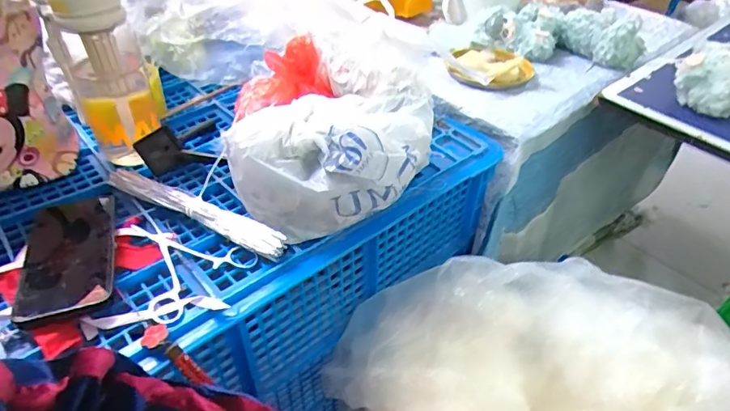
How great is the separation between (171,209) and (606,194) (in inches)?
36.78

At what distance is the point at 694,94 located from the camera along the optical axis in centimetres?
64.1

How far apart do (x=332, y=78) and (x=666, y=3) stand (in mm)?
1905

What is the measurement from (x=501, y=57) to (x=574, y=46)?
6.15 inches

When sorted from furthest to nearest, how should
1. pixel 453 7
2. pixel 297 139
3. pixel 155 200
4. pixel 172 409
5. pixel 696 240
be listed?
1. pixel 696 240
2. pixel 453 7
3. pixel 155 200
4. pixel 297 139
5. pixel 172 409

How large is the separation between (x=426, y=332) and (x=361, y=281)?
0.10 metres

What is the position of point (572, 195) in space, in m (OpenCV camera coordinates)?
(0.385, -0.019, 0.874)

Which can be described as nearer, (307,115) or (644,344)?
(307,115)

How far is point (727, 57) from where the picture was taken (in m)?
0.65

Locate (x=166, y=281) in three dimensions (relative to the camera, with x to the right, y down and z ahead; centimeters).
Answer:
(-19.4, 7.4, 45.9)

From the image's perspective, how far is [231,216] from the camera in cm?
49.9

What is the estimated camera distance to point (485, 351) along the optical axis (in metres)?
0.55

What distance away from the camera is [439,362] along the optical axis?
0.54 m

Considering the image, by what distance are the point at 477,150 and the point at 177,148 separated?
0.39 metres

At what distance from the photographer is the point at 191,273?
471mm

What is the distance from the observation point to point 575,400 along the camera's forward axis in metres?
0.60

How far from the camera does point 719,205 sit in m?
1.35

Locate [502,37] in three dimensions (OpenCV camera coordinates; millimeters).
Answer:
(246, -300, 842)

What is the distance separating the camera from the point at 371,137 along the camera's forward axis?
1.501ft

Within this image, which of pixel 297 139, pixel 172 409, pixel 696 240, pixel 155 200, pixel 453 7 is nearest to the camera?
pixel 172 409

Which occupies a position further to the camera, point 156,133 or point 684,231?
point 684,231

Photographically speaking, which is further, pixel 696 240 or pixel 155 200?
pixel 696 240

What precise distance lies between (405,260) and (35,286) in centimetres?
46.3
